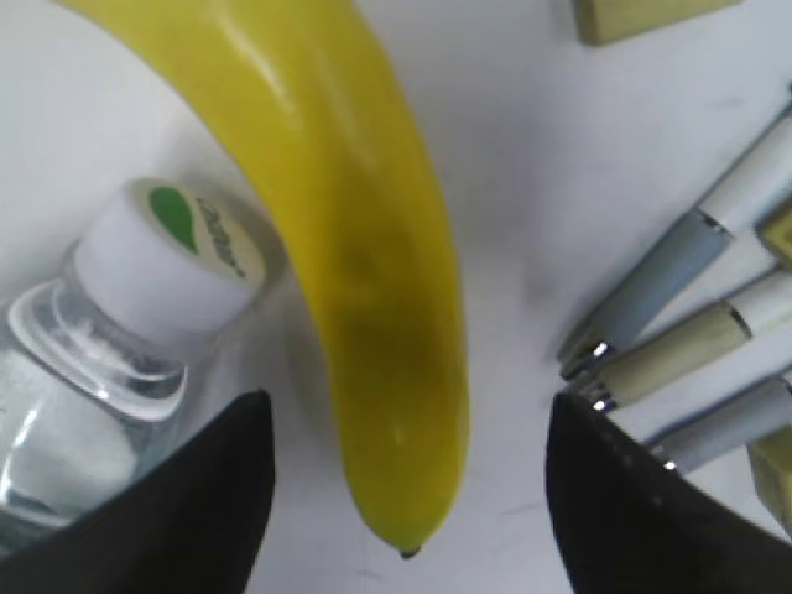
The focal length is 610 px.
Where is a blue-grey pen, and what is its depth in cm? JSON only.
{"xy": [757, 182], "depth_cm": 16.0}
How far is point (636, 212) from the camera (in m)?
0.162
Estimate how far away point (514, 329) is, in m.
0.173
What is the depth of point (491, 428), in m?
0.187
